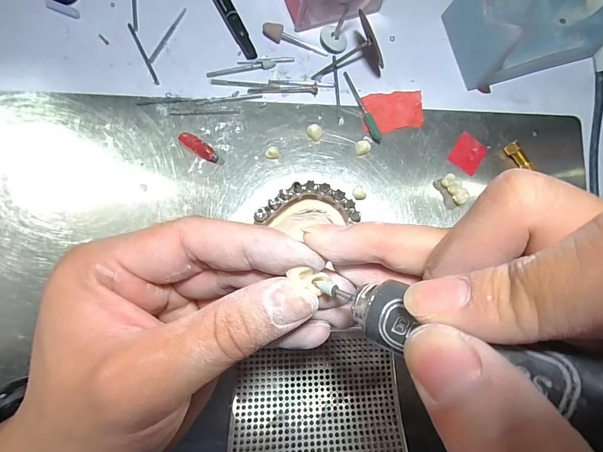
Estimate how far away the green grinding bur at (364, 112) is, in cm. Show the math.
Endpoints: (347, 72), (379, 144)
True size ~ 5.3 cm
Size in pixels = sqrt((379 - 347)**2 + (144 - 72)**2) = 79 px
Focal length ~ 320 px
Distance from the camera = focal length * true size / size in pixels = 320 * 5.3 / 79 = 21.5 cm
